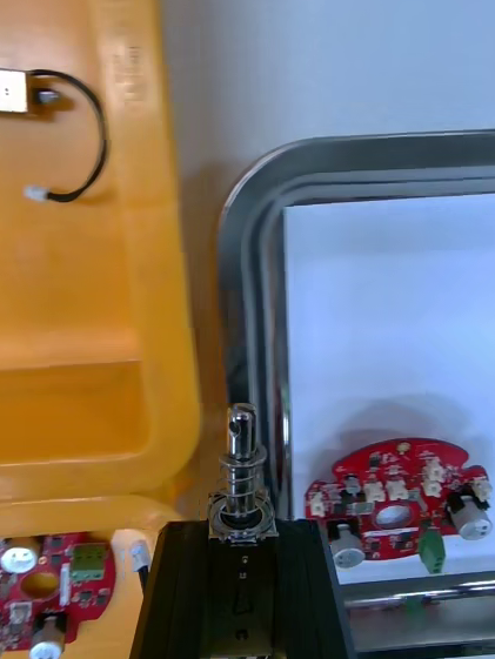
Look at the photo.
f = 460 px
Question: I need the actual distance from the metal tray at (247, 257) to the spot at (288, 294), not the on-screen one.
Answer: 36 mm

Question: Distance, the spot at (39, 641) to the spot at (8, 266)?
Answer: 191 mm

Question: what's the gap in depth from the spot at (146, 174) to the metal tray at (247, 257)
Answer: 52 mm

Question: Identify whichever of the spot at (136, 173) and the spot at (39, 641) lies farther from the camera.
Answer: The spot at (39, 641)

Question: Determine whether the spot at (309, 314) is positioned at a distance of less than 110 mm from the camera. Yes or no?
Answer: No

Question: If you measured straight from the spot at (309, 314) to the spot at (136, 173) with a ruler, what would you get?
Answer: 108 mm

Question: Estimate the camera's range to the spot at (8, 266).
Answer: 191 mm

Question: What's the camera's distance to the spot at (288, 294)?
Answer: 203 mm

